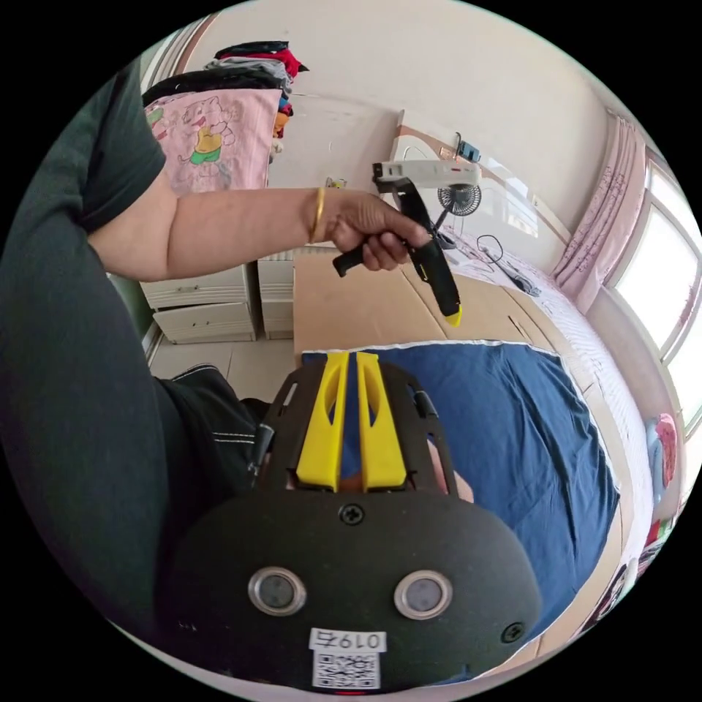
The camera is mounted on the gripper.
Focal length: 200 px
Check the photo: how much farther is the surface at (229, 359) than the surface at (370, 248), in centimeters?
104.4
Is the camera closer to the surface at (229, 448) than to the surface at (395, 457)? (Y/N)
N.
Is the surface at (385, 254) in excess of 30 cm from the lens? (Y/N)
N.
Is the surface at (315, 306) nearer the camera than the surface at (245, 437) is? (Y/N)
N.
